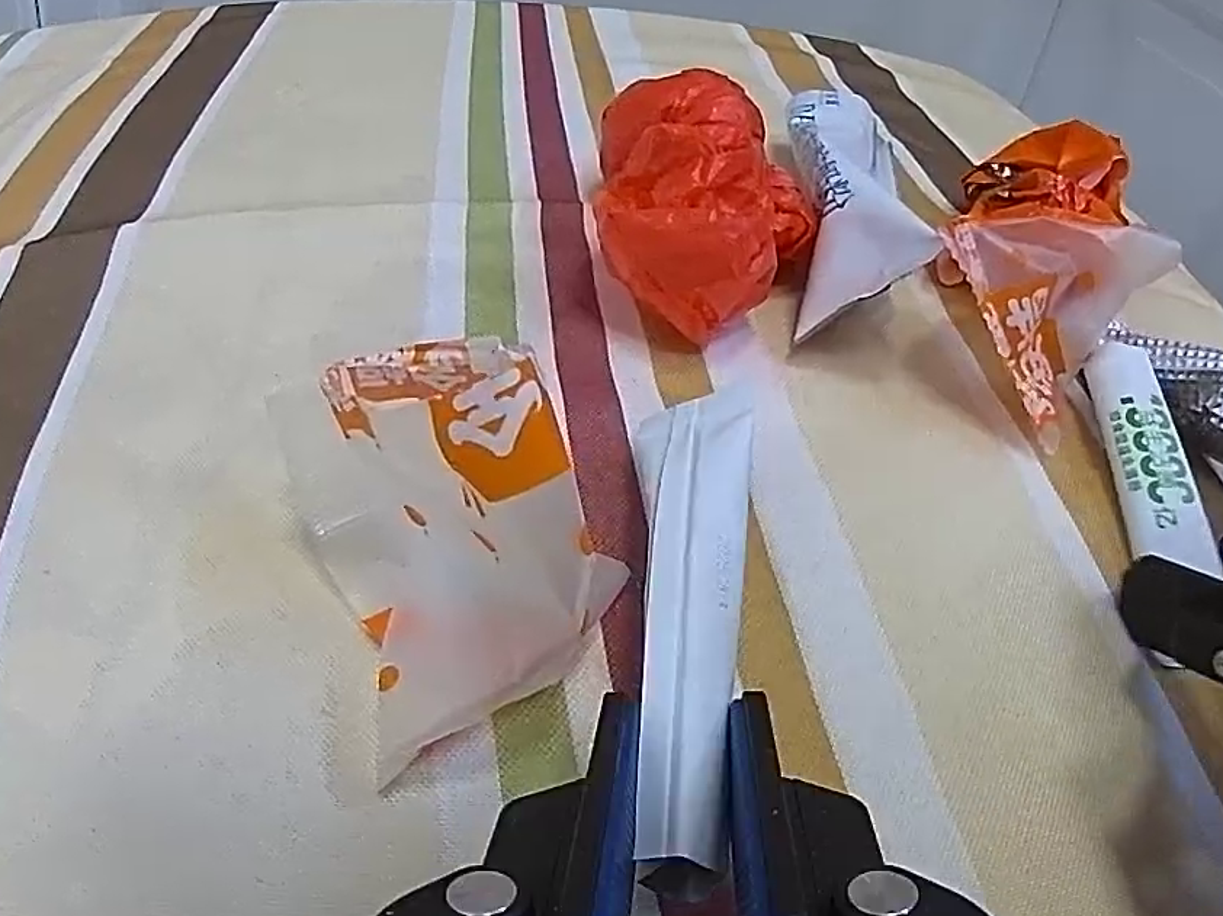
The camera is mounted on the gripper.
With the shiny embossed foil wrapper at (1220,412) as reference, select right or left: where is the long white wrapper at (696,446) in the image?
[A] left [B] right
A
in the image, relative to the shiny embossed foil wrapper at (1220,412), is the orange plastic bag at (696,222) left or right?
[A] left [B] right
A
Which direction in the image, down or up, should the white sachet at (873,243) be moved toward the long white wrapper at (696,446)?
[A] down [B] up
A
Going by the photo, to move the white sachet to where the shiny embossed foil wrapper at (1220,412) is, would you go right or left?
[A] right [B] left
A
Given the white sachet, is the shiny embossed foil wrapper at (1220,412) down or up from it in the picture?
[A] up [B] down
B
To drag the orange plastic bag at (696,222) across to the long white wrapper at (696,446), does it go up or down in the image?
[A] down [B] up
A
